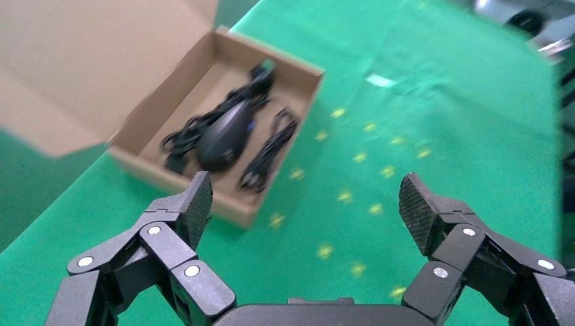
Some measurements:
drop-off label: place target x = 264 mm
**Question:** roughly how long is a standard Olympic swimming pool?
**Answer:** 50 metres

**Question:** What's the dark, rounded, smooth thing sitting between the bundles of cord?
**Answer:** It looks like a computer mouse.

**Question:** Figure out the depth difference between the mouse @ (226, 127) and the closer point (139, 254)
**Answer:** 9.0 inches

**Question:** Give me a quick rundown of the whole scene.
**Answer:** A gripper's two dark fingers reach in from the bottom of the frame over a table covered in green cloth. An open cardboard box on the left holds a dark computer mouse and some black cables, and small yellow pieces are scattered across the cloth to its right. The background at the upper right is blurry.

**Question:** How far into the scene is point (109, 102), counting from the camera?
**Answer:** 11.6 inches

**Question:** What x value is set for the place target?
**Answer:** The place target x is 264 mm.

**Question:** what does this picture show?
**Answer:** A gripper over a green-covered table with an open cardboard box of electronics accessories and scattered small yellow pieces.

